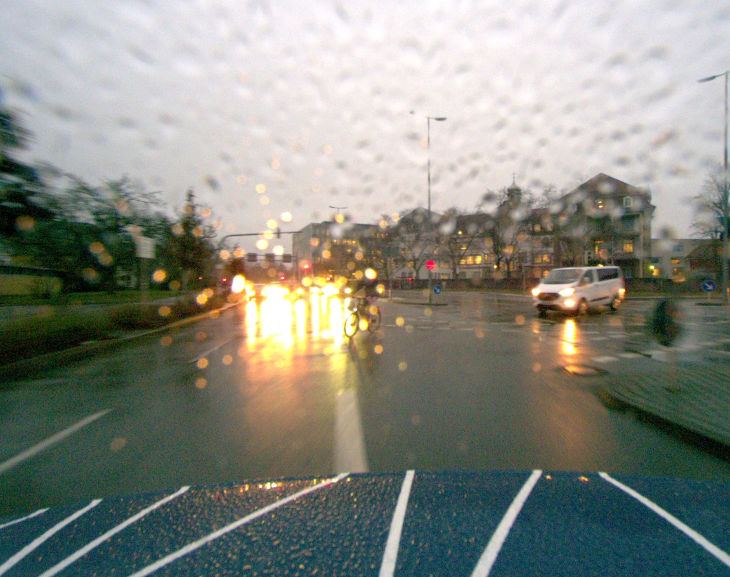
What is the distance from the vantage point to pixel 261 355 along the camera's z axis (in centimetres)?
925

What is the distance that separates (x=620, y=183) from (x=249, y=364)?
81.9 metres

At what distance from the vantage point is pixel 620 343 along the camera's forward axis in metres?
8.77

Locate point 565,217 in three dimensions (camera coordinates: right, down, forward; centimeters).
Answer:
(3883, -1358, 6797)

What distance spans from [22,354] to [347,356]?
267 inches

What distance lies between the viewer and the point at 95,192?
90.4 feet

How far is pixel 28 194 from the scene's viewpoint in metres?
8.66

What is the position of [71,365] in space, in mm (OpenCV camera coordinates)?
(-6813, 1807, 9866)

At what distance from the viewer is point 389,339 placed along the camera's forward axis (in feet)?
35.3

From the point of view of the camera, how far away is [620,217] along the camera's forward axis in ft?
212

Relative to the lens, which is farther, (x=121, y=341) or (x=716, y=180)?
(x=716, y=180)

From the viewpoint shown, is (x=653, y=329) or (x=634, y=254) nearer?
(x=653, y=329)

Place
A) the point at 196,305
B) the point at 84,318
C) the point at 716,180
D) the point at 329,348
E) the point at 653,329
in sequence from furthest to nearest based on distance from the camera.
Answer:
the point at 716,180 → the point at 196,305 → the point at 84,318 → the point at 329,348 → the point at 653,329

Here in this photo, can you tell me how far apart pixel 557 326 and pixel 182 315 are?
16142 mm

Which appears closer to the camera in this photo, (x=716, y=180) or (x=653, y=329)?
(x=653, y=329)

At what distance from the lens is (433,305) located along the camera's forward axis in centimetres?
2302

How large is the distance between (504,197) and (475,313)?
5173cm

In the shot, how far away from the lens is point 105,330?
1172 cm

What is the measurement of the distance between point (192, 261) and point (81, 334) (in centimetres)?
1042

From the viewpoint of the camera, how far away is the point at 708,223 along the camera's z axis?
69742mm

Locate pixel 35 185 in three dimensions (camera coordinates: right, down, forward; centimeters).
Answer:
(-651, -208, 843)

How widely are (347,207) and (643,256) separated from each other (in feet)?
171

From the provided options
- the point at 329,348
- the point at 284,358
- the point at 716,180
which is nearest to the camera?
the point at 284,358
